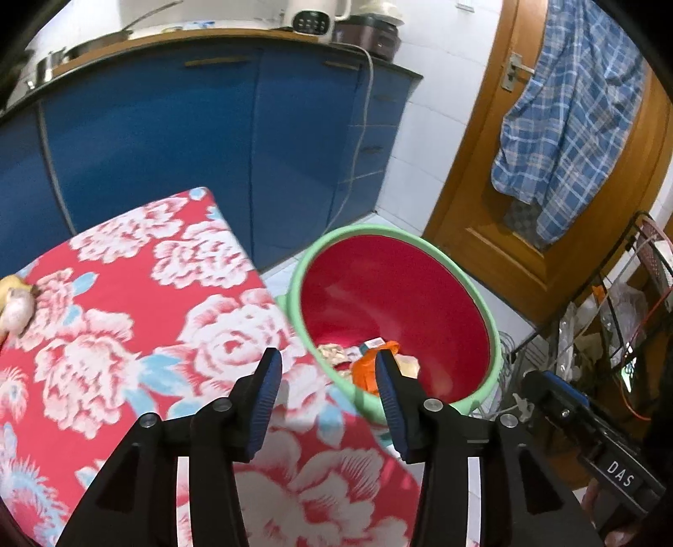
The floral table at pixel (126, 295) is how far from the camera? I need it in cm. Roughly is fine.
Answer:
19
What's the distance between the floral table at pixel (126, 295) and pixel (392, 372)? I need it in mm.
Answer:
237
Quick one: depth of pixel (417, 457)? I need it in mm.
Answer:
65
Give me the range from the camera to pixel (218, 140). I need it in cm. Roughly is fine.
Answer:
48
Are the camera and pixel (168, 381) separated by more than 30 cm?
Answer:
No.
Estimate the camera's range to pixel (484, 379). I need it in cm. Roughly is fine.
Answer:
21
